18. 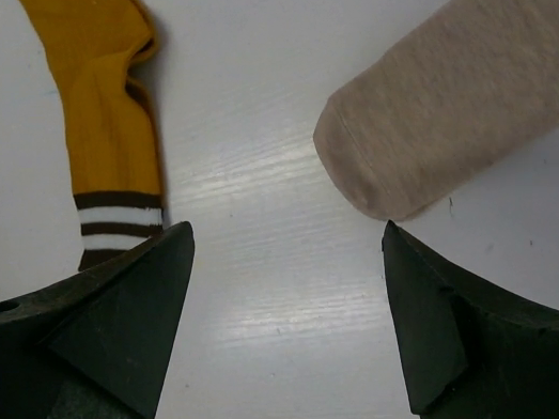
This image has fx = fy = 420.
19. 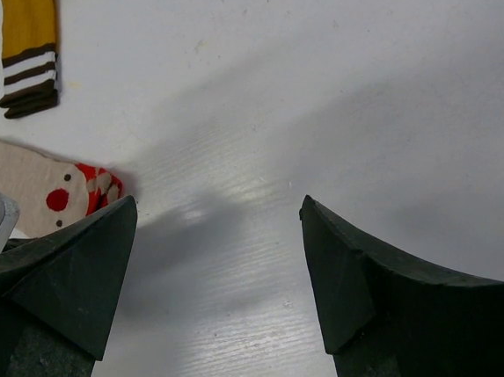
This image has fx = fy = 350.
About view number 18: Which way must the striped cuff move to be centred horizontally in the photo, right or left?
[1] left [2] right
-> 2
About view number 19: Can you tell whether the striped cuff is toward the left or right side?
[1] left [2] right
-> 1
